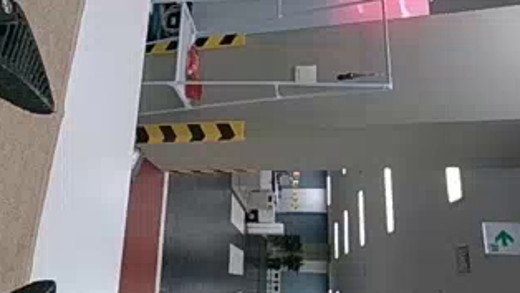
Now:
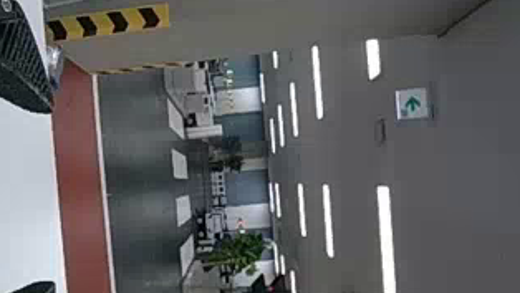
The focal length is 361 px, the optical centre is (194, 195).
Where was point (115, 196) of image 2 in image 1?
[168, 286]
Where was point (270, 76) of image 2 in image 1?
[337, 181]
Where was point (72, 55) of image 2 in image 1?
[150, 156]
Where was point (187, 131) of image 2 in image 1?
[248, 226]
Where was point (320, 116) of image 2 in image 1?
[390, 231]
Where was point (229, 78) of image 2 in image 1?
[295, 179]
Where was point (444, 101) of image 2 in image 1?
out of view
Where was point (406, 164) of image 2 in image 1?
out of view
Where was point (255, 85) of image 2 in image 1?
[322, 187]
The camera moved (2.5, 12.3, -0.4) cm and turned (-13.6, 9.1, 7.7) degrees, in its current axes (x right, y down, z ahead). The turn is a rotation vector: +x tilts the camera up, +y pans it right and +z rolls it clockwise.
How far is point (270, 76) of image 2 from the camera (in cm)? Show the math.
Match in image 1: (337, 181)
Lens distortion: small
With the camera's turn undone = (337, 181) rotated by (13.6, -9.1, -7.7) degrees = (270, 80)
Shift in y = 80 - 76 = 4 px, too small to triangulate
Depth by eye: about 979.4 cm
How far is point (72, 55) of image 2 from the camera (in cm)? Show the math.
Match in image 1: (150, 156)
Lens distortion: small
With the camera's turn undone = (150, 156) rotated by (13.6, -9.1, -7.7) degrees = (74, 73)
Shift in y = 73 - 55 = 18 px
Pixels from centre = 73 - 195 = -122 px
Depth = (focal length * move down - pixels from centre * move ahead) / shift = (361 * 12.3 - (-122) * (-0.4)) / 18 = (4440.3 - 48.8) / 18 = 4391.5 / 18 = 244.0 cm
